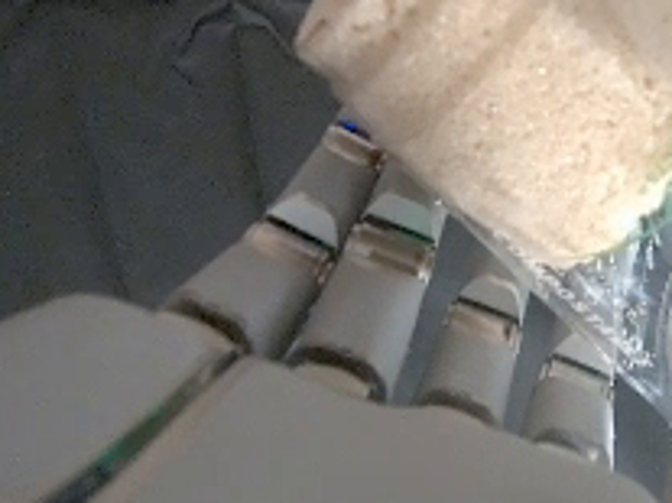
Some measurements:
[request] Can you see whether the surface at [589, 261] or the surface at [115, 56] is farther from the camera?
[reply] The surface at [115, 56]
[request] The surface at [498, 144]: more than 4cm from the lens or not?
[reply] Yes
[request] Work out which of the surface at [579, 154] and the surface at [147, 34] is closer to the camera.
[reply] The surface at [579, 154]
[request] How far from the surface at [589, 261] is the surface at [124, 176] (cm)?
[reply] About 45.1cm
